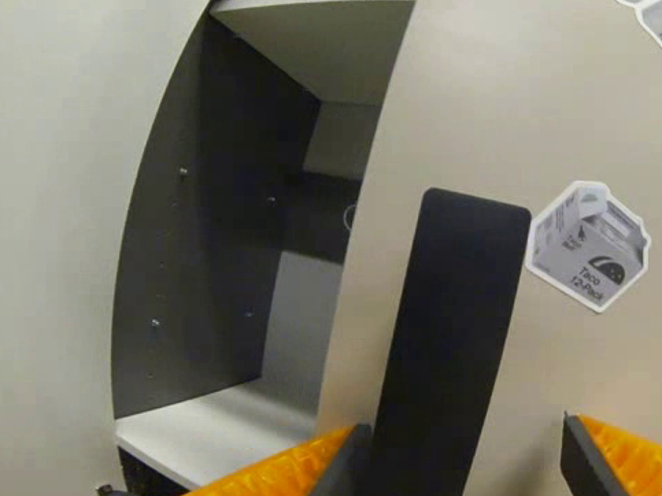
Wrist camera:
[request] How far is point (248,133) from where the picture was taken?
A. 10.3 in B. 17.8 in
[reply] B. 17.8 in
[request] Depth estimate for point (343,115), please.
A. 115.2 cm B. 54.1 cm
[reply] B. 54.1 cm
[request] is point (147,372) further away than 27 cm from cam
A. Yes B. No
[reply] A. Yes
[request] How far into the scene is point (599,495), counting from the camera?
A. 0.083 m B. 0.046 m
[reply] A. 0.083 m
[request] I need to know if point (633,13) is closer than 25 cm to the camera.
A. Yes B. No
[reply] A. Yes
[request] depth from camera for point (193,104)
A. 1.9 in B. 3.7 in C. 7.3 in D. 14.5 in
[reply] D. 14.5 in
